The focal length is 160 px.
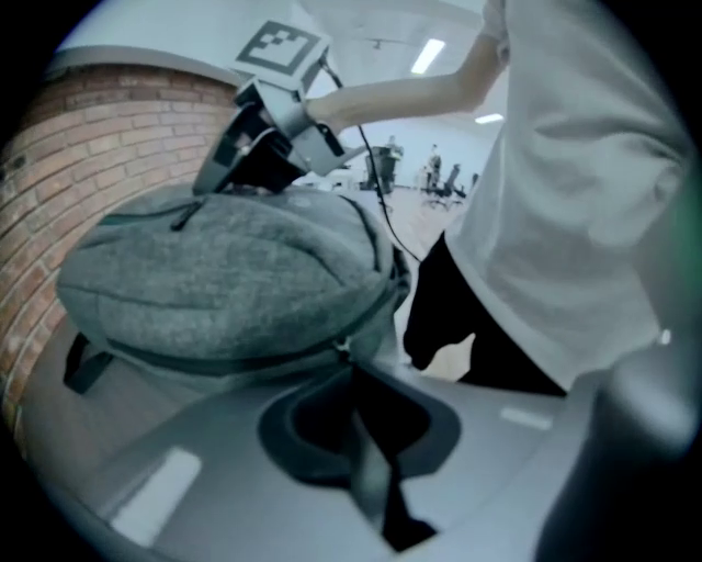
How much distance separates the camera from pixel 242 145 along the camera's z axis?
101 mm

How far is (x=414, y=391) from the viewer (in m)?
0.06

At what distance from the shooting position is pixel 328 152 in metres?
0.13

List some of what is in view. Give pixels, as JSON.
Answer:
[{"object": "bag", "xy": [221, 276]}]

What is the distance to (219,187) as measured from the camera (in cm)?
11.8

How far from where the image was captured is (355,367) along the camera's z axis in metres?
0.10

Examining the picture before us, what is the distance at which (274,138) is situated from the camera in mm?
109

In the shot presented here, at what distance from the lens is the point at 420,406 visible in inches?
2.12
